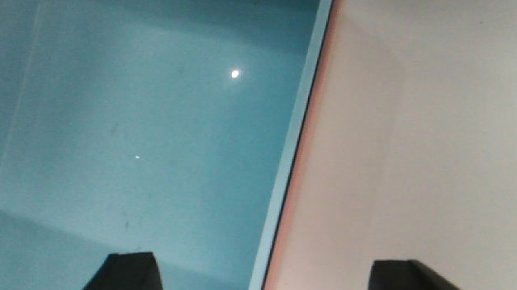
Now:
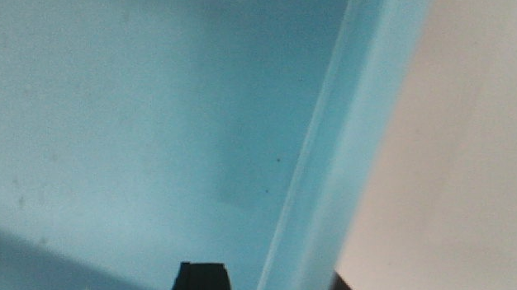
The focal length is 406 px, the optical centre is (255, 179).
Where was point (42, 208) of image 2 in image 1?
[131, 242]
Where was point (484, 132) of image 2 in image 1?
[391, 200]
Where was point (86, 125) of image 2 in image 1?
[164, 192]
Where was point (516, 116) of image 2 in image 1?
[408, 191]
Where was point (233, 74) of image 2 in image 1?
[250, 165]
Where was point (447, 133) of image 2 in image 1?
[371, 200]
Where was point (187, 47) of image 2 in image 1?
[225, 150]
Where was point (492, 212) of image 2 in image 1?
[400, 247]
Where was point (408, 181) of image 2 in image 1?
[351, 228]
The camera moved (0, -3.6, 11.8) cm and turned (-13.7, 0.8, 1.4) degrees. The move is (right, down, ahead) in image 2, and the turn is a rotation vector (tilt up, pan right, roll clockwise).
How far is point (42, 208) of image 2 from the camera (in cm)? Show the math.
Same point in image 1: (131, 242)
Lens distortion: small
With the camera's turn undone = (131, 242) rotated by (13.7, -0.8, -1.4) degrees = (126, 147)
Parallax in x = 126 - 42 = 84 px
Pixels from centre = 126 - 255 = -129 px
Depth = (focal length * move right - pixels from centre * move ahead) / parallax = (406 * 0 - (-129) * 11.8) / 84 = (0 - (-1522.2)) / 84 = 1522.2 / 84 = 18.1 cm
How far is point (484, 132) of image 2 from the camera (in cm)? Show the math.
Same point in image 1: (391, 200)
Lens distortion: small
With the camera's turn undone = (391, 200) rotated by (13.7, -0.8, -1.4) degrees = (386, 99)
Parallax in x = 386 - 484 = -98 px
Pixels from centre = 386 - 255 = 131 px
Depth = (focal length * move right - pixels from centre * move ahead) / parallax = (406 * 0 - 131 * 11.8) / (-98) = (0 - 1545.8) / (-98) = -1545.8 / (-98) = 15.8 cm
